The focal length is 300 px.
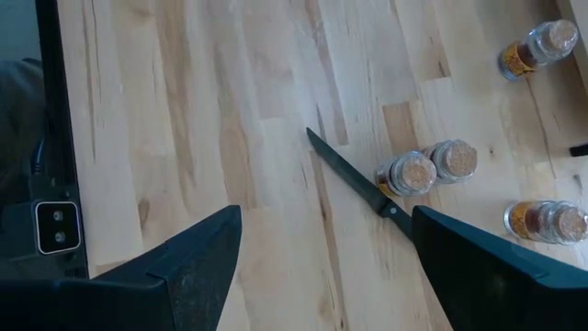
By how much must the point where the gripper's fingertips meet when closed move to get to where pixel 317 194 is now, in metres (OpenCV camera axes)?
(0.008, 0.010, 0.194)

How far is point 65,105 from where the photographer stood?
0.29 metres

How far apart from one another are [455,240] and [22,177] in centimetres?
36.3

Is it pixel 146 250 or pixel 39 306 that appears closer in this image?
pixel 39 306

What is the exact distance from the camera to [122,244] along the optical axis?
0.931 ft

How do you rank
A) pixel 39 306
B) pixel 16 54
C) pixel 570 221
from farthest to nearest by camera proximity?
1. pixel 16 54
2. pixel 570 221
3. pixel 39 306

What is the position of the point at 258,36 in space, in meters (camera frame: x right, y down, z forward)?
(-0.044, -0.140, 0.319)

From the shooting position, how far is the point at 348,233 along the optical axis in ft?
0.99

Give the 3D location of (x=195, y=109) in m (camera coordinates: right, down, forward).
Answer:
(-0.107, -0.058, 0.304)

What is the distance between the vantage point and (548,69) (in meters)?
0.34

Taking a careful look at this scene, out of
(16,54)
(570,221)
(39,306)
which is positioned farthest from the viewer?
(16,54)

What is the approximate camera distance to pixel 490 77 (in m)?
0.33

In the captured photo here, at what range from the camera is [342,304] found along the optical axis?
0.29 m

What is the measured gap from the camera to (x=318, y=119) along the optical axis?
0.31m

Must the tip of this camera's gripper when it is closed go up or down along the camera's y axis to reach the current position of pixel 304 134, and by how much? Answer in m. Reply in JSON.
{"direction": "up", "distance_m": 0.051}

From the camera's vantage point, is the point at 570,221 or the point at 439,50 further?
the point at 439,50

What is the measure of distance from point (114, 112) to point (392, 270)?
323 millimetres

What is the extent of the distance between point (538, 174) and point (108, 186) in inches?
17.75

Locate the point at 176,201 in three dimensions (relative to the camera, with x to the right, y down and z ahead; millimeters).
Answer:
(-121, 35, 292)

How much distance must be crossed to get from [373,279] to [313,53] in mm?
243

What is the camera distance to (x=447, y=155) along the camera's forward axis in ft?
0.84

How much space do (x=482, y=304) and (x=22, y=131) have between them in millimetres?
388

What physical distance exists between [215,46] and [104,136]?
0.476 ft

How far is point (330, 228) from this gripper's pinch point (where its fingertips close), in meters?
0.20

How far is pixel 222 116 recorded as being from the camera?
306 mm

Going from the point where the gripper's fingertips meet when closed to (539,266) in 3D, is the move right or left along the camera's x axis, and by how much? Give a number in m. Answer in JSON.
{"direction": "right", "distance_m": 0.040}
